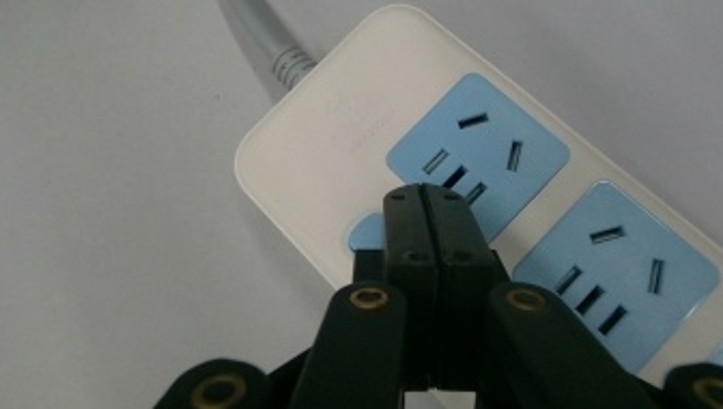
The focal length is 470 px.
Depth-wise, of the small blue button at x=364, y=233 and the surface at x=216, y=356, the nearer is the small blue button at x=364, y=233.
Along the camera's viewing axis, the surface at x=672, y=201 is 133 mm out.
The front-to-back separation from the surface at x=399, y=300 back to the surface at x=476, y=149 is 47 mm.
